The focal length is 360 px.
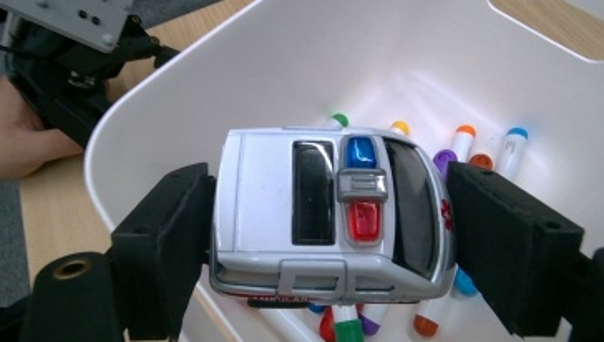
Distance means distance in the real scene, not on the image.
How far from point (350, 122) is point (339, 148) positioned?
0.221 meters

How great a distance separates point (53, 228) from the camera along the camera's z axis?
0.286m

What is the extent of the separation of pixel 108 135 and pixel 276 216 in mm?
102

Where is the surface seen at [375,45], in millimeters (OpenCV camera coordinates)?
(58, -99, 282)

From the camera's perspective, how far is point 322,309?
24.7 cm

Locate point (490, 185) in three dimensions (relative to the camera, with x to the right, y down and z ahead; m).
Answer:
(0.044, 0.003, 0.085)

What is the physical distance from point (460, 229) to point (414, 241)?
1.6cm

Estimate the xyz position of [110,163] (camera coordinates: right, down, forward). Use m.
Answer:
(-0.079, -0.003, 0.148)

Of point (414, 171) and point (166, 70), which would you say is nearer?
point (414, 171)

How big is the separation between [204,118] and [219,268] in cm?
13.0

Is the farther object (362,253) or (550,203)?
(550,203)

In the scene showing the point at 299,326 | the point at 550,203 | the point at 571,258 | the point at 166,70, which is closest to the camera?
the point at 571,258

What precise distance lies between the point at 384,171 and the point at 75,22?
8.28 inches

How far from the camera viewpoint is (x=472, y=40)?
268mm

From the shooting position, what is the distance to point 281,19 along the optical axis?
0.188 m

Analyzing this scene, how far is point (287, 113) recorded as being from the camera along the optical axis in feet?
0.845

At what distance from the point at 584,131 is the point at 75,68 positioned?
0.344m

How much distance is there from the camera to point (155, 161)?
0.590ft

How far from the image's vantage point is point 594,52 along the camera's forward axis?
1.071ft

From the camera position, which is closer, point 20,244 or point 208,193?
point 208,193

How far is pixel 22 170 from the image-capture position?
0.913 ft

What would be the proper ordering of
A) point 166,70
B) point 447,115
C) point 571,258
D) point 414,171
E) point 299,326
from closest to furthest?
point 571,258 → point 414,171 → point 166,70 → point 299,326 → point 447,115

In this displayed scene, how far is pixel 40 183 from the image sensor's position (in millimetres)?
303
